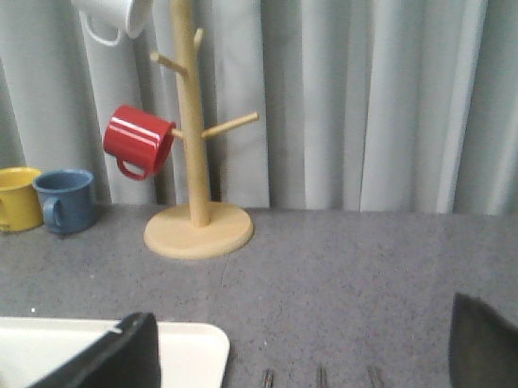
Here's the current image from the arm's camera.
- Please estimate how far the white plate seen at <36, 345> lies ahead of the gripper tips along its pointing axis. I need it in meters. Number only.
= 0.278
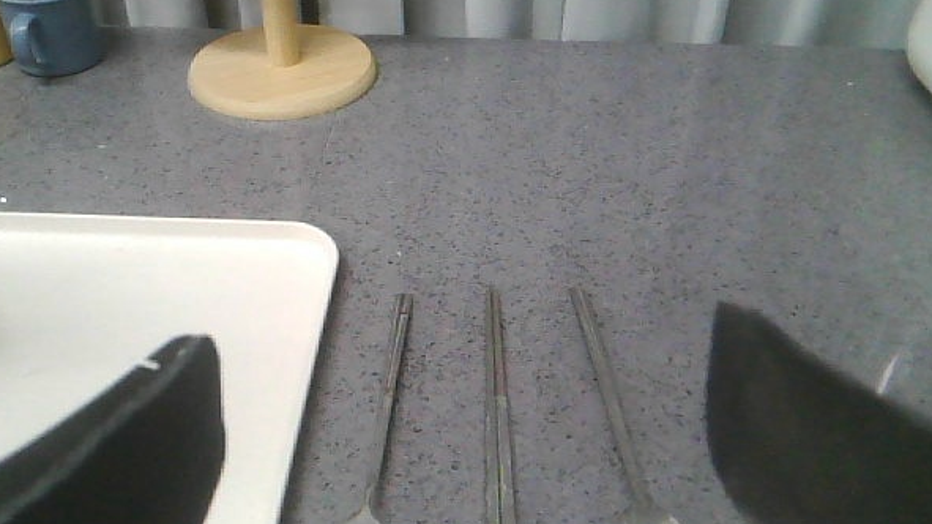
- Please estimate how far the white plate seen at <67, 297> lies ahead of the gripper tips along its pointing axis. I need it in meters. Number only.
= 0.271
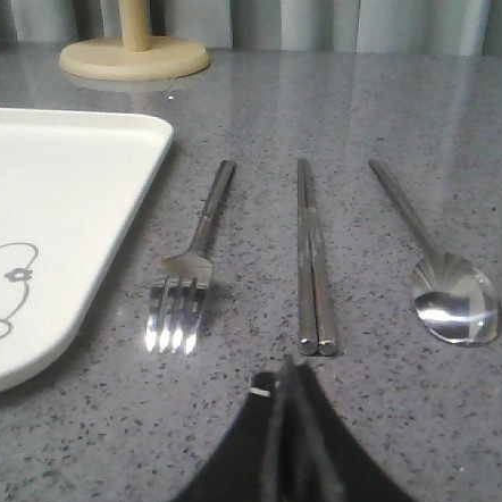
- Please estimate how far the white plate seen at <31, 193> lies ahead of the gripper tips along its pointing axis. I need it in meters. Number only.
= 0.210
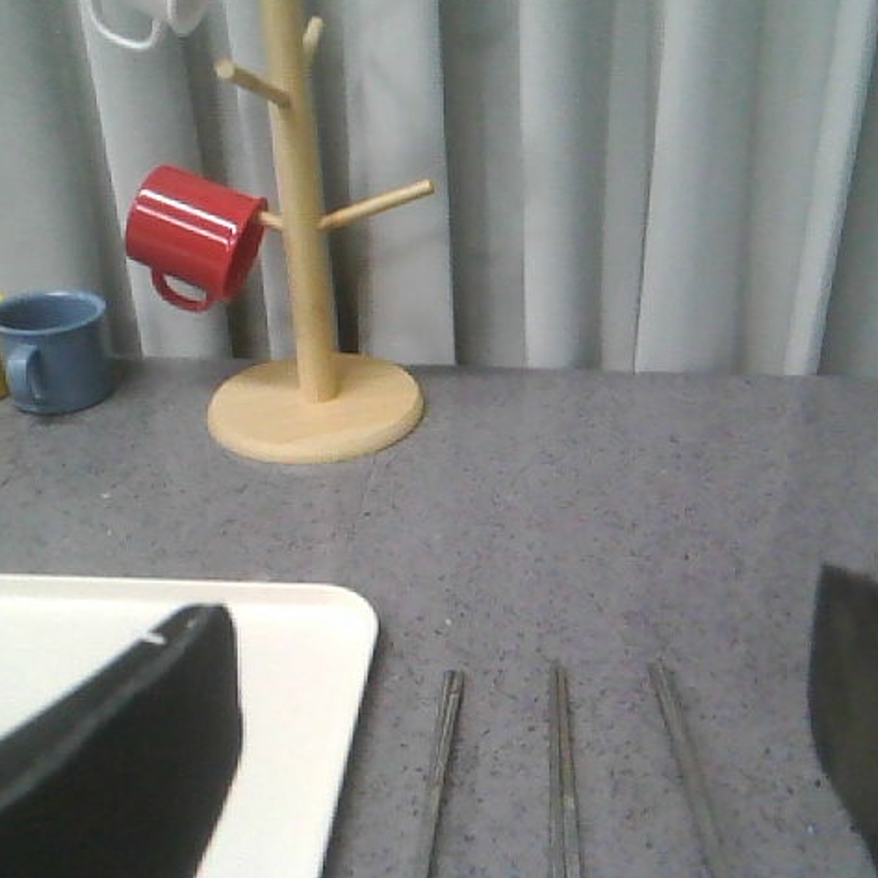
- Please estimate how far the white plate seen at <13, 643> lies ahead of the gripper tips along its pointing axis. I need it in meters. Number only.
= 0.275
